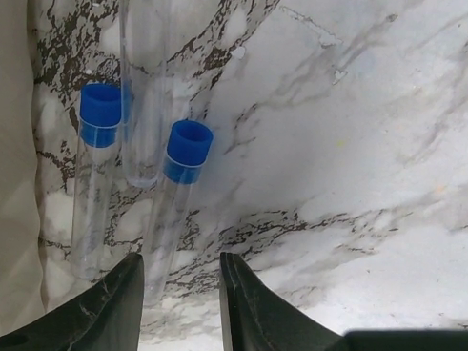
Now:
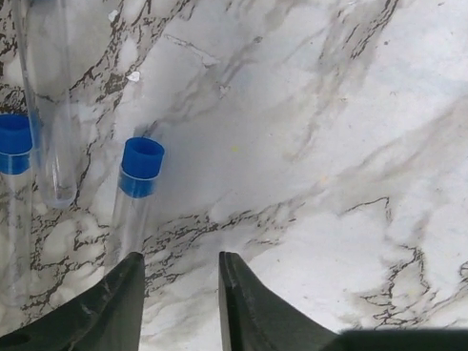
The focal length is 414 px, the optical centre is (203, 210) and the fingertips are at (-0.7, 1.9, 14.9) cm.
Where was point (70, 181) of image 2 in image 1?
[154, 160]
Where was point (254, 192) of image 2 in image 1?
[353, 193]
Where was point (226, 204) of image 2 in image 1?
[319, 203]
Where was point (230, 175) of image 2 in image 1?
[329, 172]
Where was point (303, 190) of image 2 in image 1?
[413, 198]
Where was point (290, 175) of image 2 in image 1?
[400, 180]
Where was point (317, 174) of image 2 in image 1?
[434, 181]
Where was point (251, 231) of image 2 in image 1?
[343, 235]
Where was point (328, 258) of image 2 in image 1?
[428, 276]
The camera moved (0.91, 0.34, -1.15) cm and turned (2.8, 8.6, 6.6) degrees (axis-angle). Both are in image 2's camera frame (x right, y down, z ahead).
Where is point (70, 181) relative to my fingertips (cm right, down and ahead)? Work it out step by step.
In image 1: (154, 160)
Lens distortion: small, but there's too little parallax to triangulate reliably
Depth ≈ 14.7 cm
Right of the camera = (x − centre x) × depth / focal length = (70 − 203) × 14.7 / 414 = -4.7 cm
Down from the camera = (y − centre y) × depth / focal length = (181 − 210) × 14.7 / 414 = -1.0 cm
From the fingertips = (right, down, depth) − fingertips = (-4.7, -1.0, 14.7) − (-0.7, 1.9, 14.9) = (-4.0, -2.9, -0.2) cm
Would the fingertips close on that exact spot? no
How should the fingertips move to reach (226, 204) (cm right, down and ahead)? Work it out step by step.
In image 1: (319, 203)
Lens distortion: small
Without the rotation = (319, 203) rotated by (-2.8, -8.6, -6.6) degrees = (254, 214)
Disparity in x = 254 − 226 = 28 px
Pixels from centre = 254 − 203 = 51 px
Depth = (focal length × move right − pixels from centre × move ahead) / disparity = (414 × 0.91 − 51 × (-1.15)) / 28 = (376.74 − (-58.65)) / 28 = 435.39 / 28 = 15.5 cm
Right of the camera = (x − centre x) × depth / focal length = (226 − 203) × 15.5 / 414 = 0.9 cm
Down from the camera = (y − centre y) × depth / focal length = (204 − 210) × 15.5 / 414 = -0.2 cm
From the fingertips = (right, down, depth) − fingertips = (0.9, -0.2, 15.5) − (-0.7, 1.9, 14.9) = (1.6, -2.1, 0.6) cm
Would the fingertips close on that exact spot? no
